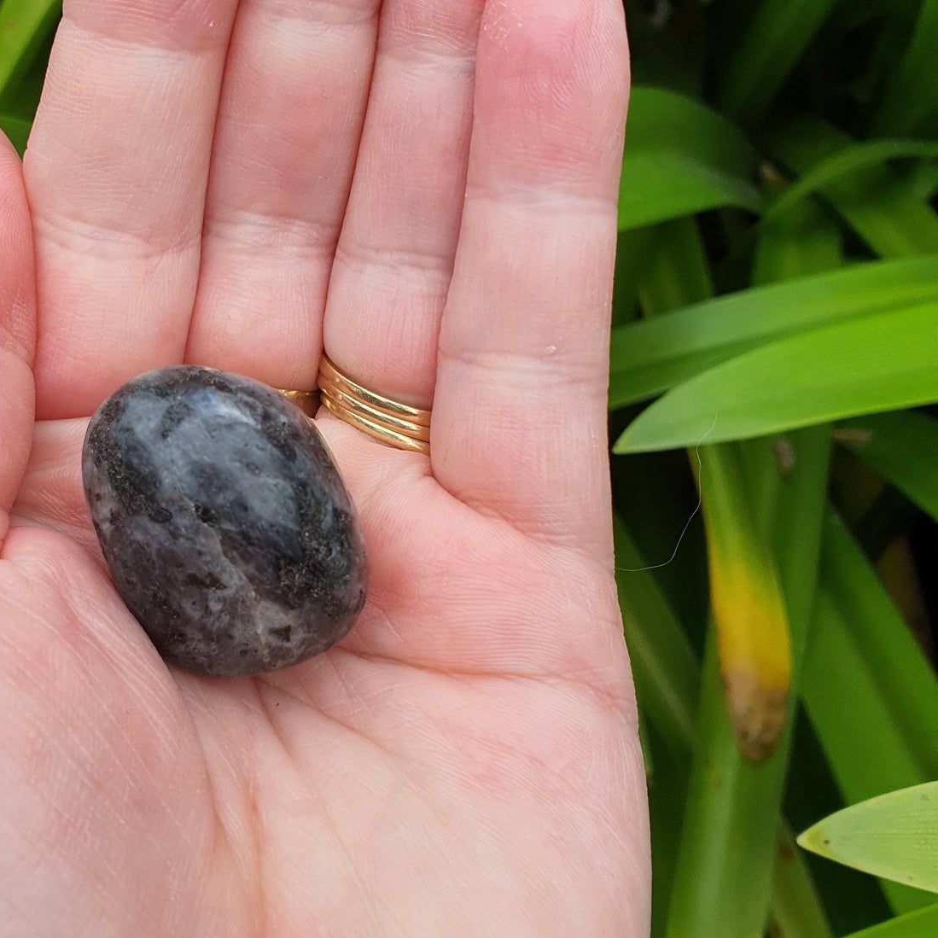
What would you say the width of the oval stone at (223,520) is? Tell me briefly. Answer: 1.2 inches wide.
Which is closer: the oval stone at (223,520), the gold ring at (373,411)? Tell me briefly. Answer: That's the oval stone.
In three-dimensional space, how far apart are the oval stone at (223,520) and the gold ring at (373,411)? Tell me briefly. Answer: Estimated: 1.2 inches.
